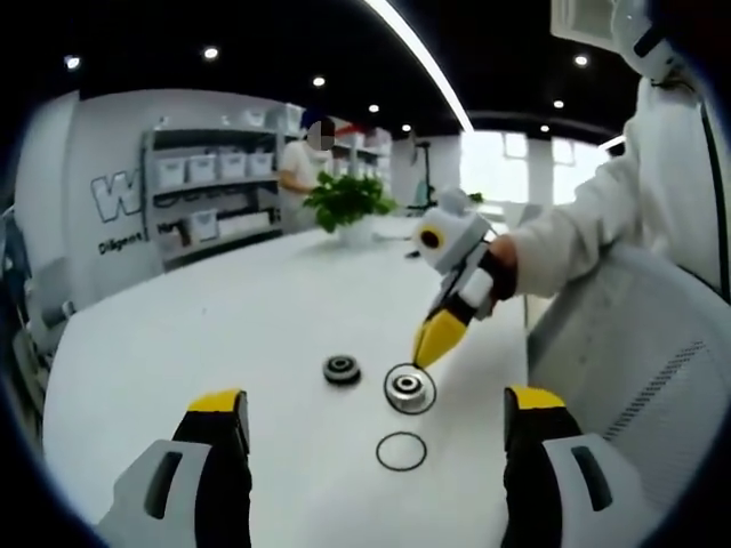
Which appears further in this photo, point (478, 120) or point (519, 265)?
point (478, 120)

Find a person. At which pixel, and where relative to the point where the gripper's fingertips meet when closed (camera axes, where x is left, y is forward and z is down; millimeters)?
(303,160), offset (499, 1437, -926)

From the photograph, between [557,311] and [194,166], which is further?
[194,166]

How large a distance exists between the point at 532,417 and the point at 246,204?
3161 millimetres

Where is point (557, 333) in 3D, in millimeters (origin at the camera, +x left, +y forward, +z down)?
(-271, 273, 78)

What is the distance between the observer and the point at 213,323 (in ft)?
1.274

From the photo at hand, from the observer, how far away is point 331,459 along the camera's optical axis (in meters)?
0.166

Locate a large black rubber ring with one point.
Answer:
(400, 451)

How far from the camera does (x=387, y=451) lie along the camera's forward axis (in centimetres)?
17.4

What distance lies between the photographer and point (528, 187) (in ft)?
13.300

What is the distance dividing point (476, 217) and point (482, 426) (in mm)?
214

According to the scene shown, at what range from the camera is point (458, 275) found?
251 mm

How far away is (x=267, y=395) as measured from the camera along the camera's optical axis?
23.6 cm

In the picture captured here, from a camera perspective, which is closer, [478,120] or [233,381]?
[233,381]

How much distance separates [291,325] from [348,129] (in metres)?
4.204

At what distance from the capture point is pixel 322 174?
867mm

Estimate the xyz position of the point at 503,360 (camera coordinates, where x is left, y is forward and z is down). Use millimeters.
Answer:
(-174, 277, 105)

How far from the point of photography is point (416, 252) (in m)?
0.798

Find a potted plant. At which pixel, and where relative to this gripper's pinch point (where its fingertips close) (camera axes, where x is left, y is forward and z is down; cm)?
(348, 200), offset (8.7, 73.2, -35.0)

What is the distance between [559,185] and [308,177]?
4998mm
